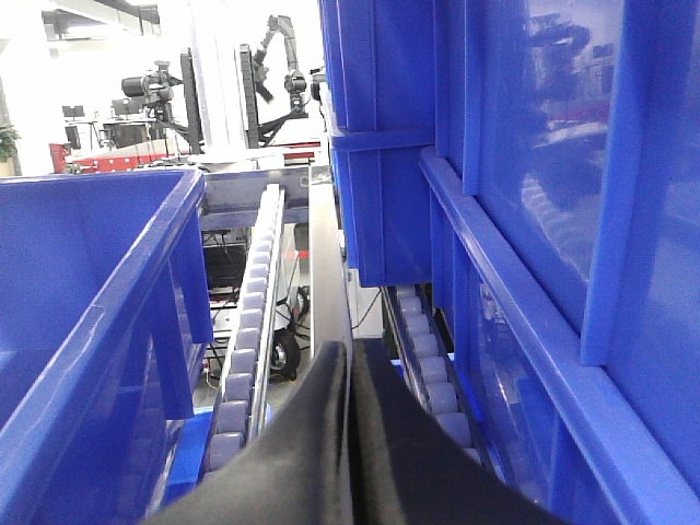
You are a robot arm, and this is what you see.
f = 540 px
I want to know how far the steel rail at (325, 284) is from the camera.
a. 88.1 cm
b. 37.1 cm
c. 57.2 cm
c. 57.2 cm
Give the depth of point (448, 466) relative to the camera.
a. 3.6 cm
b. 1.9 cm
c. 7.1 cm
c. 7.1 cm
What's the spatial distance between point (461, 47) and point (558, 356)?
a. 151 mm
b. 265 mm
b. 265 mm
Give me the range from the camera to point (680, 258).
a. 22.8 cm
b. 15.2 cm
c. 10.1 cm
b. 15.2 cm
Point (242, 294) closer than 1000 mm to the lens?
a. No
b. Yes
b. Yes
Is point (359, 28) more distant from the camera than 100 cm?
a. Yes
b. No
b. No
